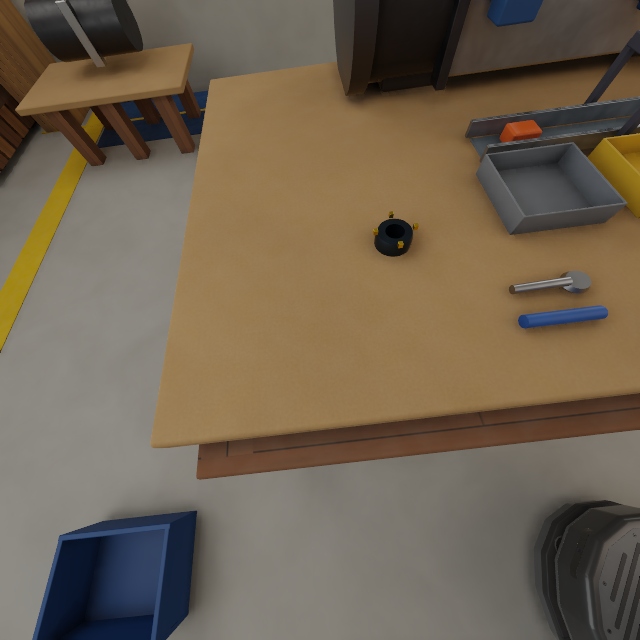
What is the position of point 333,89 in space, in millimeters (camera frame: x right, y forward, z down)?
(40, 766, -686)

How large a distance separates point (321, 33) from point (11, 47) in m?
2.297

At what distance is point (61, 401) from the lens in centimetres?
124.3

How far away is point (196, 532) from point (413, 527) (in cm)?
81.7

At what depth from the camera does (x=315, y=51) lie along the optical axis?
2279 mm

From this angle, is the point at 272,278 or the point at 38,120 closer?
the point at 272,278

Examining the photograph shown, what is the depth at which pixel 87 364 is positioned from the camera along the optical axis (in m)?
1.317

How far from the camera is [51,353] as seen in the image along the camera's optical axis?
1.359 meters

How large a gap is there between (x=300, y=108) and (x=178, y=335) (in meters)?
0.718

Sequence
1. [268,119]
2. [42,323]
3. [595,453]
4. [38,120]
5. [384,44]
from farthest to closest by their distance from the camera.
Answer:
[38,120] → [42,323] → [595,453] → [268,119] → [384,44]

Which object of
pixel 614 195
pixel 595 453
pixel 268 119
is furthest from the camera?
pixel 595 453

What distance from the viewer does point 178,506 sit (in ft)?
3.358

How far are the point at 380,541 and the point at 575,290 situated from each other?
1013mm

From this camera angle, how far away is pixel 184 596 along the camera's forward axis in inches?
34.58

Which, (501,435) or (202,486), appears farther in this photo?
(202,486)

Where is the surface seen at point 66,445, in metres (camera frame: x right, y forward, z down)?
(-1.136, 1.154, 0.563)

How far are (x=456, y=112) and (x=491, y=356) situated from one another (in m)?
0.666

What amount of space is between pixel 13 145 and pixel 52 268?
151.7 centimetres

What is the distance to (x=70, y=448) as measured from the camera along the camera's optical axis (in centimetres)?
114.7

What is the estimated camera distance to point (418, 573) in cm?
88.9

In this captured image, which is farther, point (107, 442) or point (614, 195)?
point (107, 442)

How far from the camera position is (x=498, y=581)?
2.842ft

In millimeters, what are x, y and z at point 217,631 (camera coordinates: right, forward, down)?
(-344, 863, 1044)
